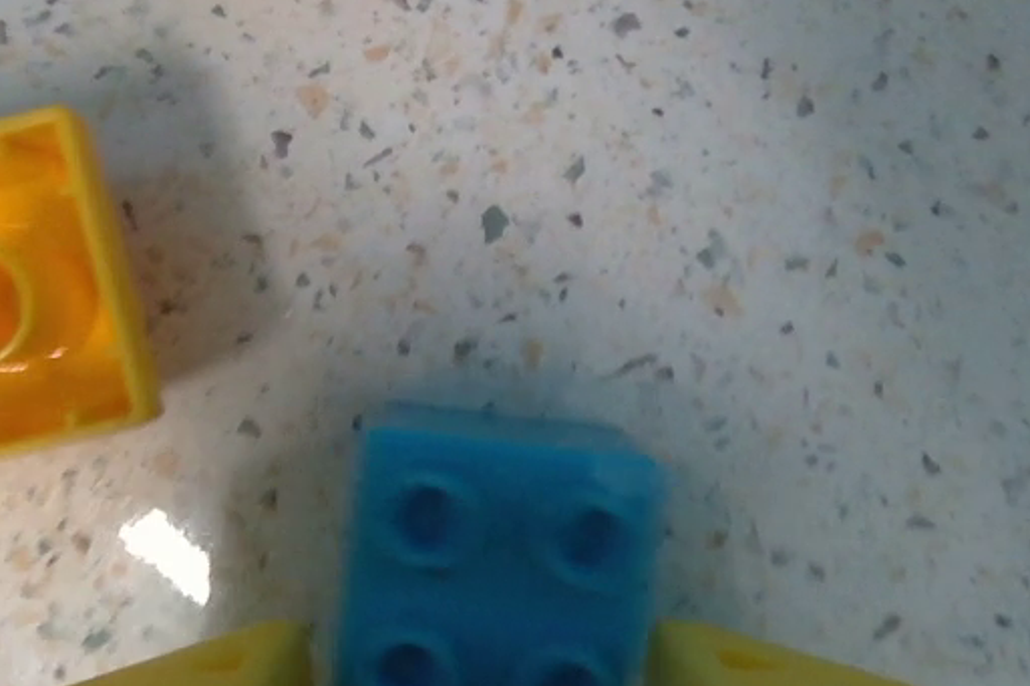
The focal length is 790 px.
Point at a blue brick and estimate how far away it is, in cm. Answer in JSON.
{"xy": [495, 614], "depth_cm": 8.1}
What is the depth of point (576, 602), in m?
0.08
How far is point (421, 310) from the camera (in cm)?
9.8
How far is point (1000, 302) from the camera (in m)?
0.10
